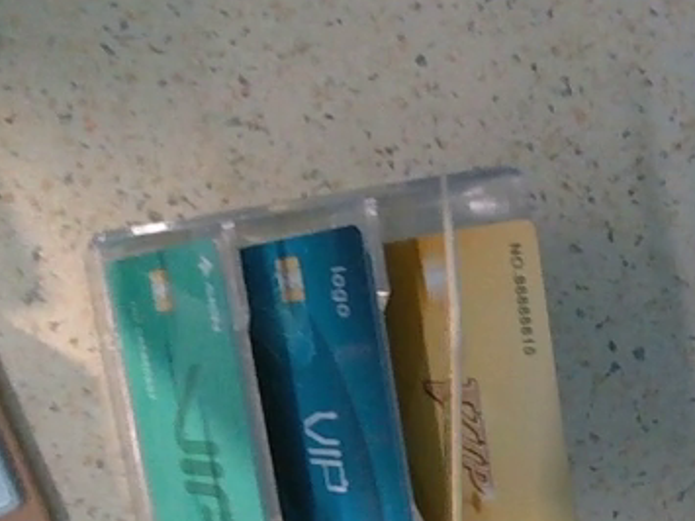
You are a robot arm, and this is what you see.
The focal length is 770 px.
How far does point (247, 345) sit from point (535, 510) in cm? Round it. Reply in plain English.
distance from point (535, 510) to point (247, 345) is roughly 8 cm

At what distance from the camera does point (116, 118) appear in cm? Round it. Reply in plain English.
The camera sees point (116, 118) at a depth of 23 cm.

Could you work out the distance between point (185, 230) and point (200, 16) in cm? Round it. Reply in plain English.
The real-world distance between point (185, 230) and point (200, 16) is approximately 7 cm.

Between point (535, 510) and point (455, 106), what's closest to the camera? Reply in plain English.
Weighing point (535, 510) against point (455, 106) for camera distance, the nearer is point (535, 510).

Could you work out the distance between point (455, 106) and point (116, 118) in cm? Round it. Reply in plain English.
Point (455, 106) and point (116, 118) are 10 cm apart.

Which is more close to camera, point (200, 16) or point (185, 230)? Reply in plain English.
Comparing how far point (200, 16) and point (185, 230) are from the camera, the nearer is point (185, 230).

